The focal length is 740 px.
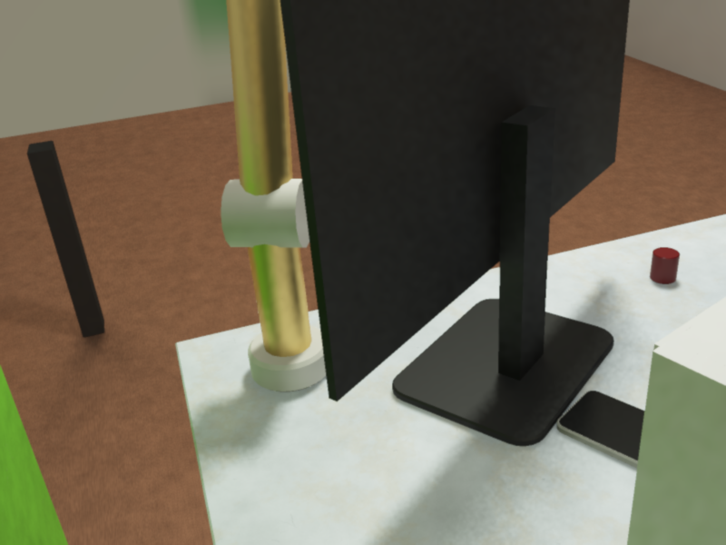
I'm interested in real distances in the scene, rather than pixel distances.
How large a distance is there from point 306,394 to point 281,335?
2.71 inches

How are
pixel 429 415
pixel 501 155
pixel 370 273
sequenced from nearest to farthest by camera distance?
pixel 370 273
pixel 501 155
pixel 429 415

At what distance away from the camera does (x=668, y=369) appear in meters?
0.368

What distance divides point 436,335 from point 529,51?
1.129ft

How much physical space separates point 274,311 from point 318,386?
0.326 ft

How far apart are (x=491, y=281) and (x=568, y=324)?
0.478ft

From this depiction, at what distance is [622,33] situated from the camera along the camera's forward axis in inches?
32.90

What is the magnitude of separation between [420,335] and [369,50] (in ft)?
1.473

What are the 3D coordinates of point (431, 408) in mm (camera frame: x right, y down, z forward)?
(68, 135, 739)

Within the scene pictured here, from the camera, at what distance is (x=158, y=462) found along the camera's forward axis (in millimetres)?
1943

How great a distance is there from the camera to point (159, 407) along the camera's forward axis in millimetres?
2149

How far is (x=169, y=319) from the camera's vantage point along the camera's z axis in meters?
2.579

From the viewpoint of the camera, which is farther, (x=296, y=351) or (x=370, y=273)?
(x=296, y=351)

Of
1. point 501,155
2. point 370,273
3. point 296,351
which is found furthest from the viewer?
point 296,351

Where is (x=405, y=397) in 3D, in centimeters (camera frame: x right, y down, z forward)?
(4.3, 12.7, 75.7)

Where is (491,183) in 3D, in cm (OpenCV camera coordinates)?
(11.5, -7.9, 66.4)

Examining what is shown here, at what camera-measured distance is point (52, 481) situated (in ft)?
6.267

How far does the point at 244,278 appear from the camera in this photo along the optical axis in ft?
9.188

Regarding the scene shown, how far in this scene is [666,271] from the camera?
917mm

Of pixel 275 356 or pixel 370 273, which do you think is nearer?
pixel 370 273

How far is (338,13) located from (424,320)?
27.2 centimetres

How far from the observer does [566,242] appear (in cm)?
285.4
